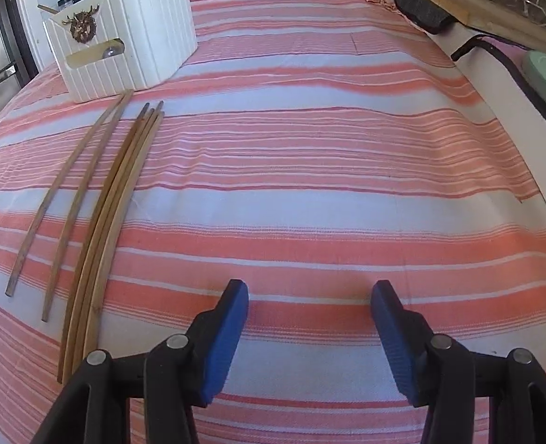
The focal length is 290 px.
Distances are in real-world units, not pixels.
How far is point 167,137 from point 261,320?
0.154m

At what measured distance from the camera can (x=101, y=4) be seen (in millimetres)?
180

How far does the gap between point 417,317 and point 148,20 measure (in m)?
0.310

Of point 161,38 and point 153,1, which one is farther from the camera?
point 161,38

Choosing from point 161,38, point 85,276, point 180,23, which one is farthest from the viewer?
point 180,23

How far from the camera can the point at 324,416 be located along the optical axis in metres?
0.090

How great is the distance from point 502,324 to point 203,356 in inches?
4.86

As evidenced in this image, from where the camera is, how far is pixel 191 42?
0.297m

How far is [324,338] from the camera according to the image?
0.360ft

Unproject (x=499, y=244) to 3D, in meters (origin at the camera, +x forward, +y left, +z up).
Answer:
(0.115, -0.115, -0.013)

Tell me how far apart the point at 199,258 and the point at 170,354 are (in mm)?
69

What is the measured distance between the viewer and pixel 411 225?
13.5 cm

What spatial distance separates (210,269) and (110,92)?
265 millimetres

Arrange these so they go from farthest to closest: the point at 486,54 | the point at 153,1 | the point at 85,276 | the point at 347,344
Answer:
the point at 153,1, the point at 486,54, the point at 85,276, the point at 347,344

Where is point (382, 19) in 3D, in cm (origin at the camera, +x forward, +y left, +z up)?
(35.5, -16.7, 32.7)

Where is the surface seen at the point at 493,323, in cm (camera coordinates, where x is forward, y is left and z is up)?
(9.5, -9.7, -4.8)

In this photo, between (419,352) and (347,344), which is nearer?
(419,352)

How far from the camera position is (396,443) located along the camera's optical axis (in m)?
0.078

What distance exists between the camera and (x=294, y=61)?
25.4cm

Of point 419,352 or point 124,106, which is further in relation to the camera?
point 124,106

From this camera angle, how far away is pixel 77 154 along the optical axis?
20.8cm

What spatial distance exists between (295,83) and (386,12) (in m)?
0.345

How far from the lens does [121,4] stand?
0.183 meters
